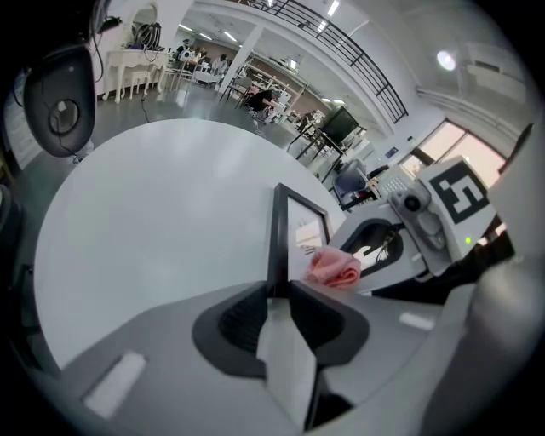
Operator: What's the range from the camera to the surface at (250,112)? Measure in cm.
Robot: approx. 275.1 cm
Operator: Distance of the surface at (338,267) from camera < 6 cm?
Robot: no
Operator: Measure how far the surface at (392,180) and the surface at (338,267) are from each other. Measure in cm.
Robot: approx. 121.6 cm
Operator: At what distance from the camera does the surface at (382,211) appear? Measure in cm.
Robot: approx. 12.5 cm
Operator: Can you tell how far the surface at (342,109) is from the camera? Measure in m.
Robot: approx. 1.400 m
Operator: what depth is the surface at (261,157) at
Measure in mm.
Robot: approx. 230 mm
